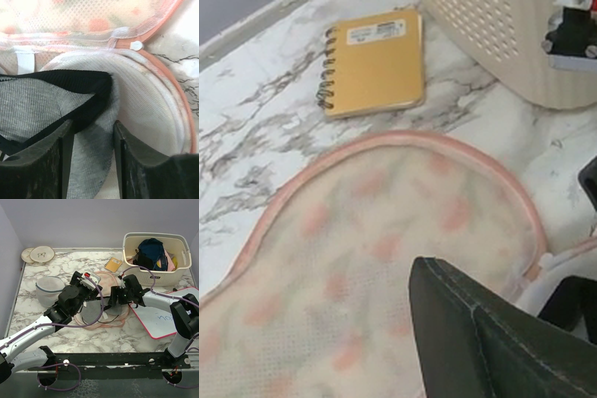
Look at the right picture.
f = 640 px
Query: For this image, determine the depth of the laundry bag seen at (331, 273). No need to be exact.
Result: 45 cm
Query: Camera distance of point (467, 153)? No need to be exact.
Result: 48 cm
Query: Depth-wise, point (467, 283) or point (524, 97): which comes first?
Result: Point (467, 283)
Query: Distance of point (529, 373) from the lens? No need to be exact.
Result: 9 cm
